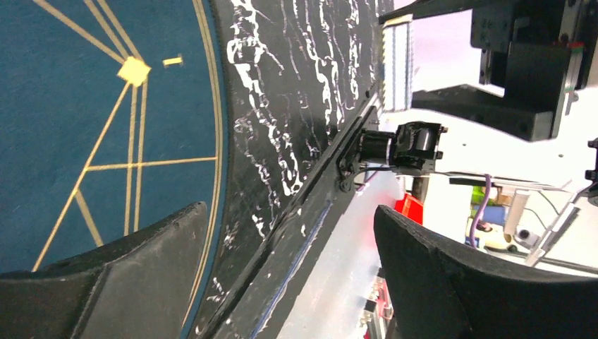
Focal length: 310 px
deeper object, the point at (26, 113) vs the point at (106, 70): the point at (106, 70)
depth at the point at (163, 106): 9 inches
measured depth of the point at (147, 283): 3 inches
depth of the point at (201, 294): 11 inches
